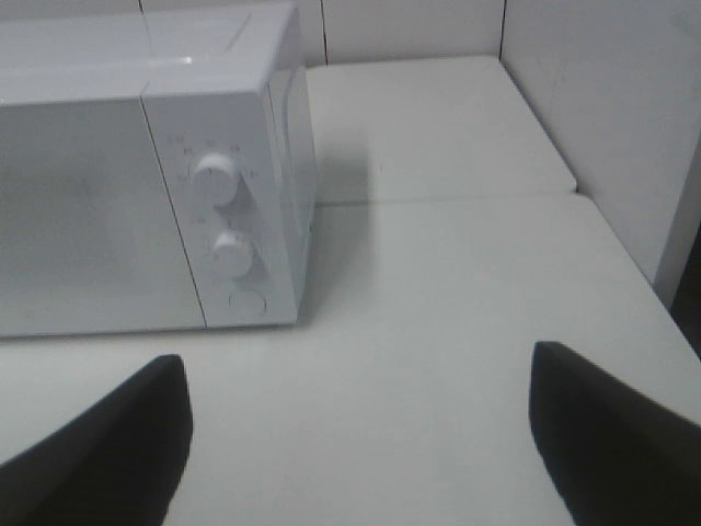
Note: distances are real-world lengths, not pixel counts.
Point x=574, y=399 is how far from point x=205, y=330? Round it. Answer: about 51 centimeters
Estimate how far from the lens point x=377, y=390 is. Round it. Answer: about 49 centimeters
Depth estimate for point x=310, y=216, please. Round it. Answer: about 68 centimeters
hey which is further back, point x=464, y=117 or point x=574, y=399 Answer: point x=464, y=117
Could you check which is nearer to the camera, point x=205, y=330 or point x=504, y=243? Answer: point x=205, y=330
